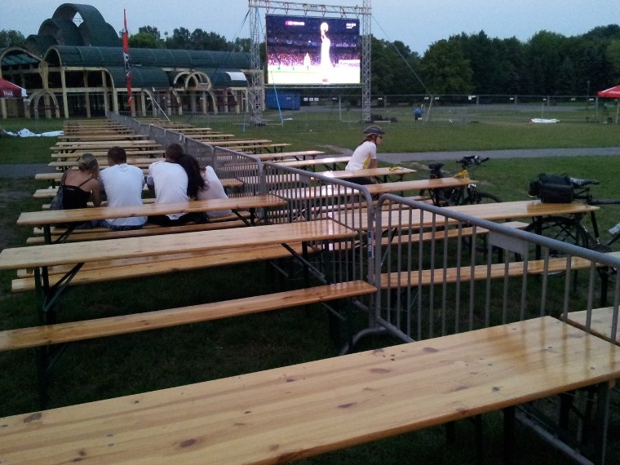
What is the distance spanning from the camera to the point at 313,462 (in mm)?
3455

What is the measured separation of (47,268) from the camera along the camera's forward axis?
4853 mm

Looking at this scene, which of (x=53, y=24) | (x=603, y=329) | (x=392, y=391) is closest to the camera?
(x=392, y=391)

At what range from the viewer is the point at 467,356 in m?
2.78

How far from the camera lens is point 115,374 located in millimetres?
4522

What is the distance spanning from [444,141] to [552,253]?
17.4 m

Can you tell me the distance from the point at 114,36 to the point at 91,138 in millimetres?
51485

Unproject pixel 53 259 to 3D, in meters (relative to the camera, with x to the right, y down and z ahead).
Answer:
(-1.69, 0.18, 4.08)

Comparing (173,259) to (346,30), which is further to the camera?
(346,30)

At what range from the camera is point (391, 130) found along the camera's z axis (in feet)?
101

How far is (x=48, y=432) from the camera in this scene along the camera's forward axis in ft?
7.35

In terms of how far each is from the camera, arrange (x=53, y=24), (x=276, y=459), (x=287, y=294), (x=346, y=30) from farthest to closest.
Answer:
(x=53, y=24) → (x=346, y=30) → (x=287, y=294) → (x=276, y=459)

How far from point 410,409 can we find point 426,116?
36767mm

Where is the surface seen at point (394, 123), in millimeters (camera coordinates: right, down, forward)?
(5004, -6452, 36043)

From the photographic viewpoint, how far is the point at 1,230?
30.3 ft

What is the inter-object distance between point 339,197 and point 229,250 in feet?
4.06

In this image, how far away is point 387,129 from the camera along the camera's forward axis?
31.6m

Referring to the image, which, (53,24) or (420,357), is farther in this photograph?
(53,24)

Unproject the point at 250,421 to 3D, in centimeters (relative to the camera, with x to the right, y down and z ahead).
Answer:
(-22, 70, 228)

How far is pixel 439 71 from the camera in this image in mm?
74871

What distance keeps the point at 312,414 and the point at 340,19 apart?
37.0 m

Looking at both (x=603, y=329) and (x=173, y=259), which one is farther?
(x=173, y=259)

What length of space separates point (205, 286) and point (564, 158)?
46.4 ft
